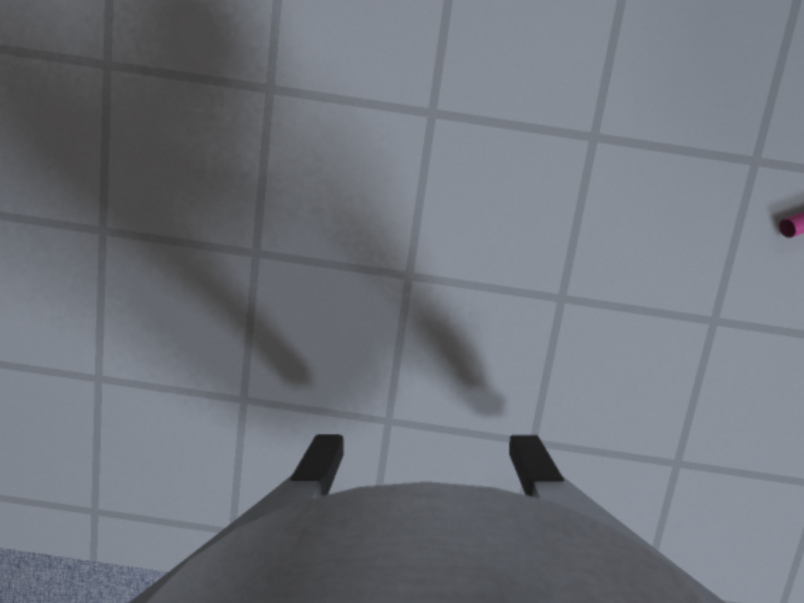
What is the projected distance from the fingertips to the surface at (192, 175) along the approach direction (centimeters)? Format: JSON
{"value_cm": 2.0}
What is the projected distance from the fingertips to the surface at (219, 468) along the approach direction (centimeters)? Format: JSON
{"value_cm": 1.9}
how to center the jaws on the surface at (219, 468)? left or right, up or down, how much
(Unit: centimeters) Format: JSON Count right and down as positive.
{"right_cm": -7.9, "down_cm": 1.9}
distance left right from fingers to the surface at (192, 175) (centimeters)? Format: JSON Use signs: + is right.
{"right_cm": -8.1}
